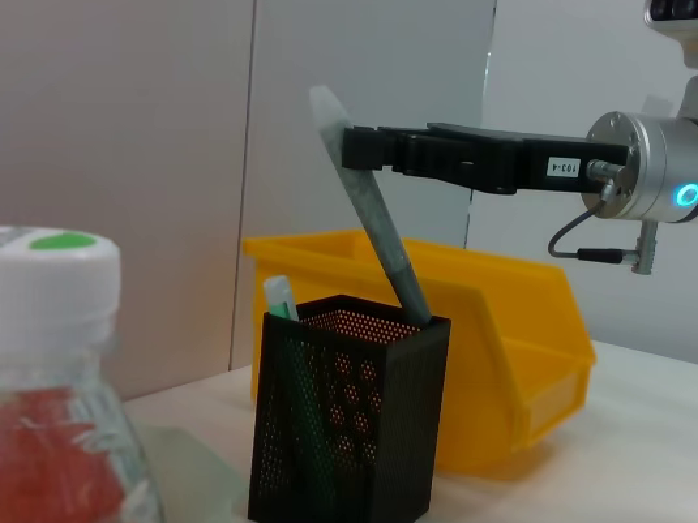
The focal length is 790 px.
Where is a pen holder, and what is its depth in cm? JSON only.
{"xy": [352, 376], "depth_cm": 37.4}
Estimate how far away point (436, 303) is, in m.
0.474
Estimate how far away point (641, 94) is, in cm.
88.2
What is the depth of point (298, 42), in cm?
64.2
